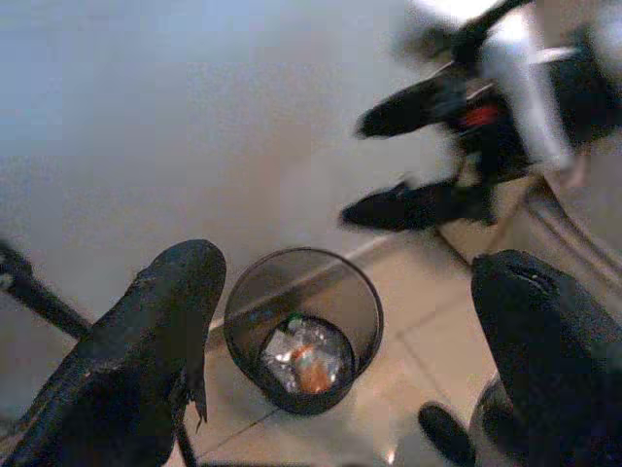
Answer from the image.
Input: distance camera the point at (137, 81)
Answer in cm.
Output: 35.8
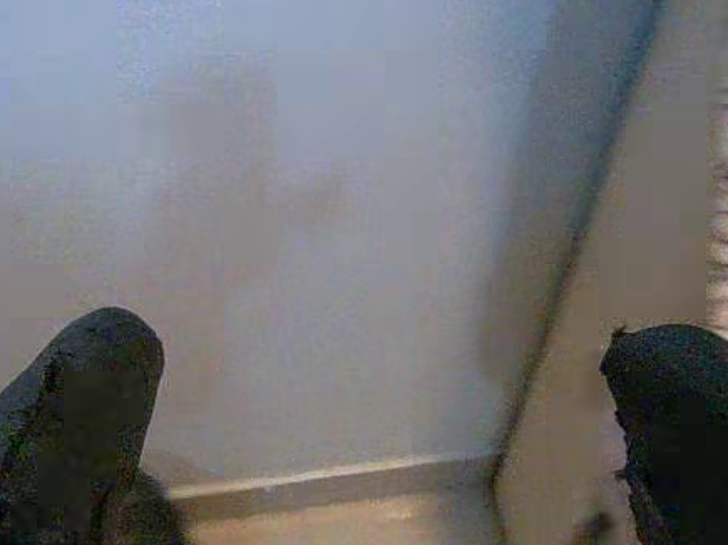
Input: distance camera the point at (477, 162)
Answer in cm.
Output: 45.2
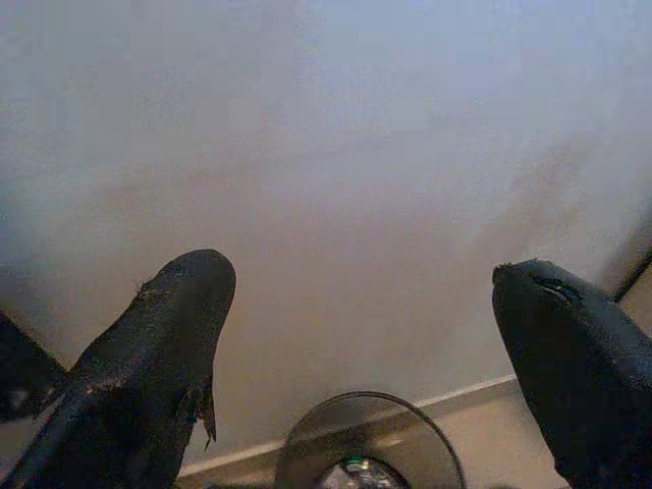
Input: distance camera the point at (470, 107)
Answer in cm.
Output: 35.0
